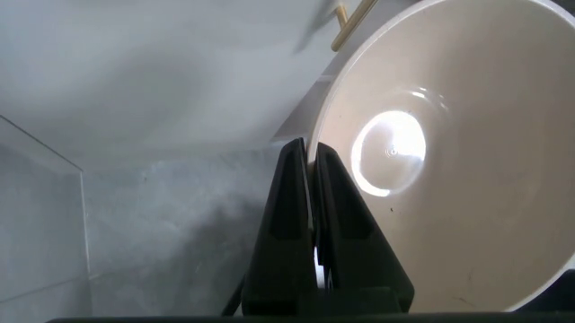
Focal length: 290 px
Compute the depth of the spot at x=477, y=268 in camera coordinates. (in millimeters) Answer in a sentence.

Looking through the camera, the spot at x=477, y=268 is about 137 mm away.

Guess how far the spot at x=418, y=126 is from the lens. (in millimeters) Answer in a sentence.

The range from the camera to the spot at x=418, y=126 is 157 mm.

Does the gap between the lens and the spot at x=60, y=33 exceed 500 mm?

Nope

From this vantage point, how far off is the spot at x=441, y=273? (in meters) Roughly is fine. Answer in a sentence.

In this image, the depth of the spot at x=441, y=273 is roughly 0.14 m.

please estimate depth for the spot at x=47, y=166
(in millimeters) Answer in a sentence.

The range from the camera to the spot at x=47, y=166 is 494 mm.

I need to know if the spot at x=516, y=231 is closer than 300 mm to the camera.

Yep

